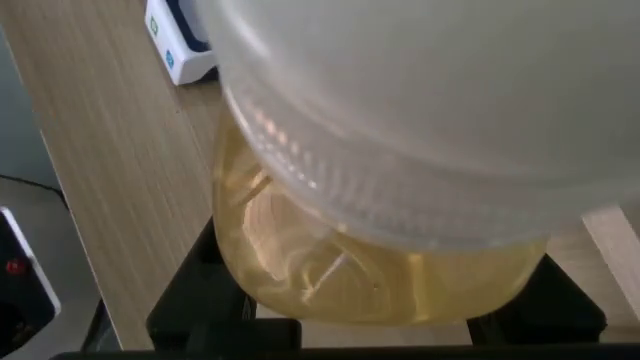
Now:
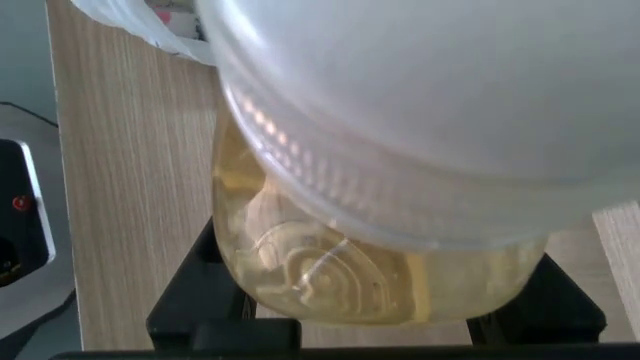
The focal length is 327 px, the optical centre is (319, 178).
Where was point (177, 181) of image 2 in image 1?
[121, 63]
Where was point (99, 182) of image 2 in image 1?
[50, 64]
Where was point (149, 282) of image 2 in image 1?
[110, 139]
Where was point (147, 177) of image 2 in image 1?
[93, 60]
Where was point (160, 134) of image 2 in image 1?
[98, 27]
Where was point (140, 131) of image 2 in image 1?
[79, 25]
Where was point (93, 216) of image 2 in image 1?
[50, 89]
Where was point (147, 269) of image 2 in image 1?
[107, 129]
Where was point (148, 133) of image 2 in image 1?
[87, 26]
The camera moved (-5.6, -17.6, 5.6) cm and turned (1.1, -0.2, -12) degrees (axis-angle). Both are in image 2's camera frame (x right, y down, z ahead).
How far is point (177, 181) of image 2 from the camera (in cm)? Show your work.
In image 1: (121, 63)
Lens distortion: small
Without the rotation = (121, 63) rotated by (-1.1, 0.2, 12) degrees = (151, 32)
Disparity in y = 32 - 181 = -149 px
Pixels from centre = 32 - 178 = -146 px
Depth = (focal length * move down - pixels from centre * move ahead) / disparity = (327 * (-17.6) - (-146) * 5.6) / (-149) = (-5755.2 - (-817.6)) / (-149) = -4937.6 / (-149) = 33.1 cm
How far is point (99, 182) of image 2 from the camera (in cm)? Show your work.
In image 1: (50, 64)
Lens distortion: small
Without the rotation = (50, 64) rotated by (-1.1, 0.2, 12) degrees = (83, 19)
Disparity in y = 19 - 182 = -163 px
Pixels from centre = 19 - 178 = -159 px
Depth = (focal length * move down - pixels from centre * move ahead) / disparity = (327 * (-17.6) - (-159) * 5.6) / (-163) = (-5755.2 - (-890.4)) / (-163) = -4864.8 / (-163) = 29.8 cm
